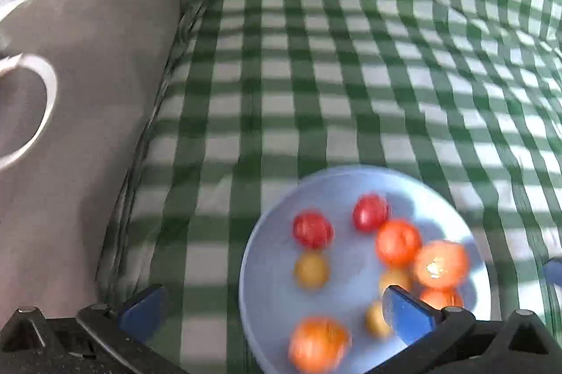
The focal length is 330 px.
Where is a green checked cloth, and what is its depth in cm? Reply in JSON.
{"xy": [462, 52], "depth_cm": 40.4}
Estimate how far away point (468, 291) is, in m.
0.23
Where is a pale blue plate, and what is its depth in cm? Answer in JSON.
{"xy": [273, 305], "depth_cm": 21.8}
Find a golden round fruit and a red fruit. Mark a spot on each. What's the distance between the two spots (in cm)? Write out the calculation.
Golden round fruit: pixel (312, 271), depth: about 23.1 cm
Red fruit: pixel (371, 211), depth: about 24.7 cm
Offset across the image: about 6.4 cm
Depth offset = 24.7 - 23.1 = 1.6 cm
Straight-line distance = sqrt(offset across the image^2 + depth offset^2) = sqrt(6.4^2 + 1.6^2) = 6.6 cm
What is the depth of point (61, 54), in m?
0.17
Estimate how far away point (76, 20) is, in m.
0.18
